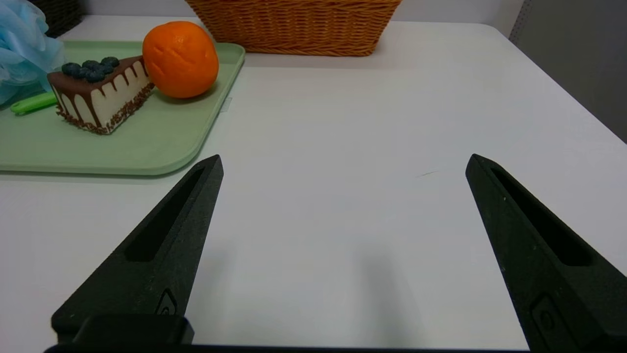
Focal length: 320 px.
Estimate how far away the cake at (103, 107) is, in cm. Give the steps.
Actual size ~ 6.8 cm
Opposite edges: (97, 62), (108, 133)
Size in pixels = sqrt((108 - 97)**2 + (133 - 62)**2) = 72 px
Distance from the camera = focal length * actual size / size in pixels = 320 * 6.8 / 72 = 30.2 cm
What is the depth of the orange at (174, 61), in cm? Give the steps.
Actual size ~ 6.9 cm
Opposite edges: (147, 70), (214, 49)
Size in pixels = sqrt((214 - 147)**2 + (70 - 49)**2) = 70 px
Distance from the camera = focal length * actual size / size in pixels = 320 * 6.9 / 70 = 31.5 cm
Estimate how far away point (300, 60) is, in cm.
43.5
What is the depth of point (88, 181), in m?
0.256
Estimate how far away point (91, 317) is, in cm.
5.6
